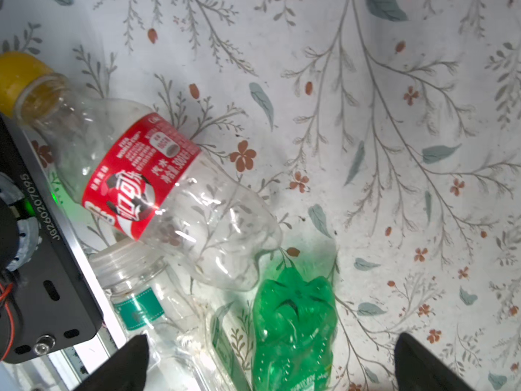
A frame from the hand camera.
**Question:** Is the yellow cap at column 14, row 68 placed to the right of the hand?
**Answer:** no

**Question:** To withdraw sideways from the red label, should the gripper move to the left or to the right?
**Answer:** right

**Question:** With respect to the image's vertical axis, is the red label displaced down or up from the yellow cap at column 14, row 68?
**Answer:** down

